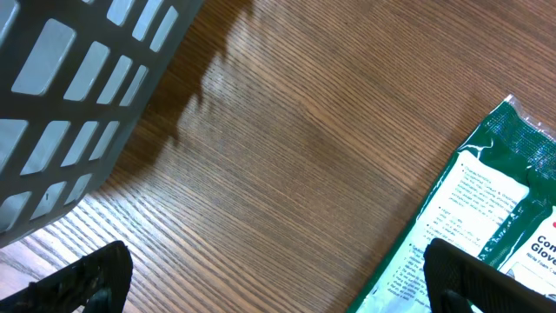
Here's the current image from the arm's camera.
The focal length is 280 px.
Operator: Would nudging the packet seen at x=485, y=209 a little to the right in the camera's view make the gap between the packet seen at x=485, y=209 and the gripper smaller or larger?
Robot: larger
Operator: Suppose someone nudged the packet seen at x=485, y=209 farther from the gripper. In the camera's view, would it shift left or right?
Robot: right
